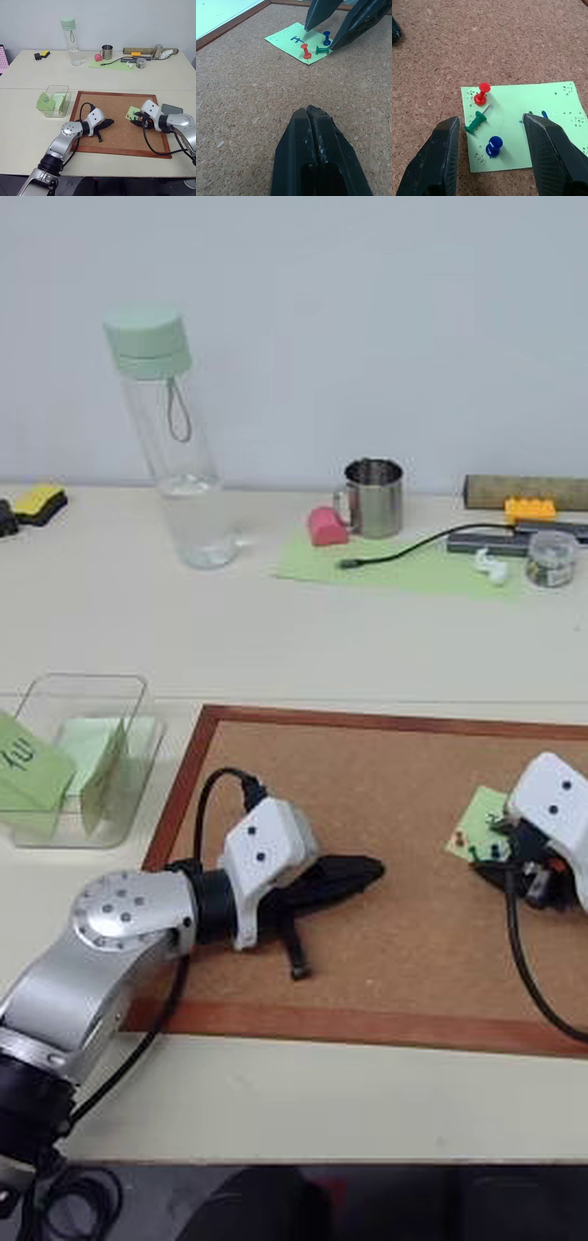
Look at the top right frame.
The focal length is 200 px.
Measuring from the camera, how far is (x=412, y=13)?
142mm

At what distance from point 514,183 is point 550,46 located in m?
0.10

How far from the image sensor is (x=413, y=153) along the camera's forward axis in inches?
4.09

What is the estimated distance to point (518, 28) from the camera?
151 millimetres

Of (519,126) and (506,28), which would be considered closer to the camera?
(519,126)

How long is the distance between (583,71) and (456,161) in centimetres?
10.9

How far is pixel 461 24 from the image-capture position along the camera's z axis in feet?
0.47

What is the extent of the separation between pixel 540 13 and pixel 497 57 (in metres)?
0.06

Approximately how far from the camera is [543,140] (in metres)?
0.08

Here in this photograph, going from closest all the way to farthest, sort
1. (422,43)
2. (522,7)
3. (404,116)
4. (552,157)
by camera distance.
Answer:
(552,157) < (404,116) < (422,43) < (522,7)

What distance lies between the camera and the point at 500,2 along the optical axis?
15.9 centimetres

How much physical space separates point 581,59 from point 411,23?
12.3 centimetres

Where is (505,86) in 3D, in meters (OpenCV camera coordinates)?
(0.010, -0.008, 0.130)

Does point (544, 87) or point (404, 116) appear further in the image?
point (544, 87)

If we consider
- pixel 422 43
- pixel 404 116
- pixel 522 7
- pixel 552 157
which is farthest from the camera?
pixel 522 7

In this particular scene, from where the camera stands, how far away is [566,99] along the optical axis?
0.13 metres

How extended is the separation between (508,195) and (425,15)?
0.13 m

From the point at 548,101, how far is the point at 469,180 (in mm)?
67

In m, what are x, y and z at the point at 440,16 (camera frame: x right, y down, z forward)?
(-0.036, -0.060, 0.145)

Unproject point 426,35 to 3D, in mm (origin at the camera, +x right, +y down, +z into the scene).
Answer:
(-43, -43, 136)

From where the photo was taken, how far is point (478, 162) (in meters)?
0.11

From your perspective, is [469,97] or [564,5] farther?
[564,5]

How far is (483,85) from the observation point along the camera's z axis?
11.3 centimetres
